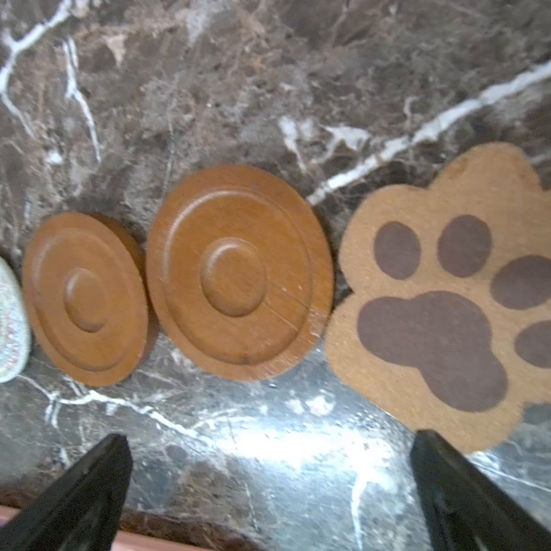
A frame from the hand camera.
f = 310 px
How do I reposition the tool tip sideways and up or down so it's aimed at the brown wooden rimmed disc at [239, 265]? In cm, please. 1.5 centimetres left, 1.7 centimetres up
How do I reposition the tool tip sideways and up or down so it's aimed at the paw coaster at [484, 320]? In cm, please. 9.3 centimetres right, 1.1 centimetres up
Estimate depth: the brown wooden rimmed disc at [239, 265]. In cm, please. about 16.4 centimetres
Still short of the paw coaster at [484, 320] after the jaws advance 10 centimetres straight ahead? nope
